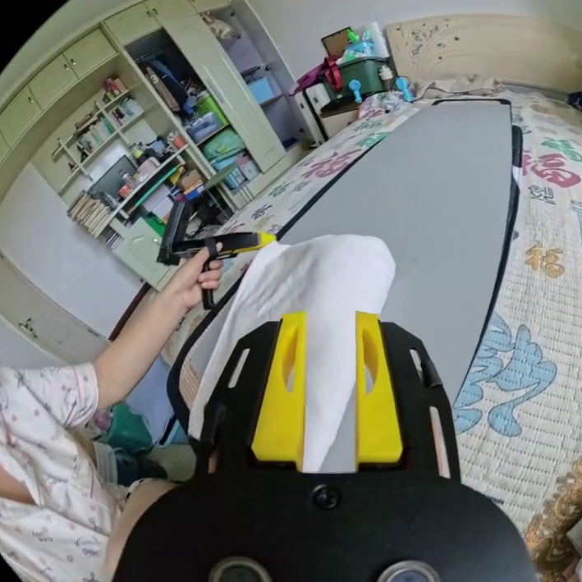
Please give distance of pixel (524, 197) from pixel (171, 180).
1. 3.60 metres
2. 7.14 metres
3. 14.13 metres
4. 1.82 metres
1

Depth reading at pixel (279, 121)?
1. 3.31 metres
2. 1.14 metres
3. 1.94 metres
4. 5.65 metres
1

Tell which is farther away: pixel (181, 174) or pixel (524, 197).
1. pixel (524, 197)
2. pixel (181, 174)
2

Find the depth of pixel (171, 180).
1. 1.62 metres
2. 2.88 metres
2

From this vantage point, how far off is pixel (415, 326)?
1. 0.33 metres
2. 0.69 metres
1

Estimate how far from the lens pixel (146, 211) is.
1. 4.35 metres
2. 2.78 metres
2

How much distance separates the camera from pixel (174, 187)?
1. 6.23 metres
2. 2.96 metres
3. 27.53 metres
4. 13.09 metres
2

